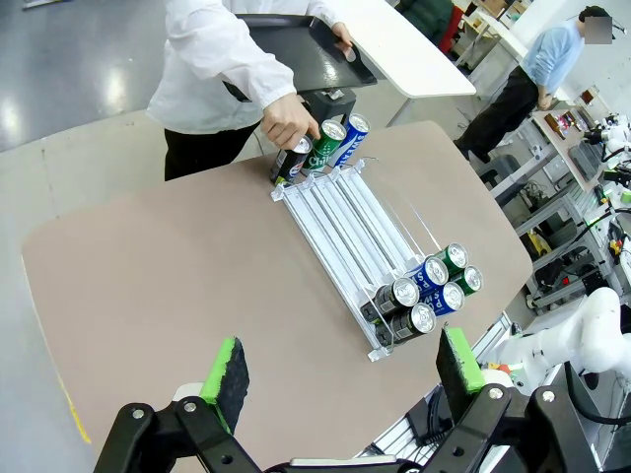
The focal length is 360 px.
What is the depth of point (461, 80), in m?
1.43
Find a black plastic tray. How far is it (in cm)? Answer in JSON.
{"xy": [301, 41], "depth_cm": 79.1}
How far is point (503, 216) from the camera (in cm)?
103.2
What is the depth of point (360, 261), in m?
0.71
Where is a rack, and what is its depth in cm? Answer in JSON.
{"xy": [365, 246], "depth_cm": 73.4}
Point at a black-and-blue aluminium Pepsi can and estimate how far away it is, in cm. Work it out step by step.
Location: (430, 275)
Edge pixels: (420, 264), (437, 287)
Apparent size = √((437 − 420)² + (287 − 264)²) = 29 px
Real size ≈ 5.0 cm
Depth = focal length × real size / apparent size = 360 × 5.0 / 29 = 62.1 cm
